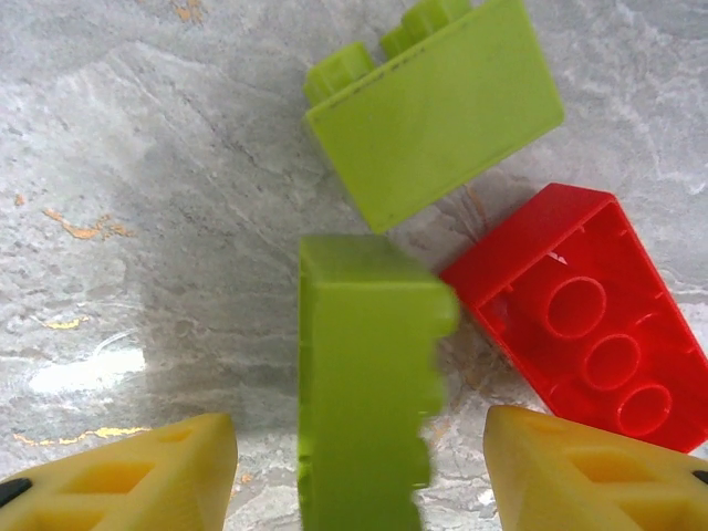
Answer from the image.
(1) In image terms, is the needed movement of the upturned red brick at (575, 321) to the left or to the right to align it with the gripper?
Solution: left
(2) To get to the upturned red brick at (575, 321), must the lime green brick at (365, 365) move right or left in the picture?
Solution: right
(3) To reach the upturned red brick at (575, 321), does the gripper need to move down or up in the image?
Solution: up
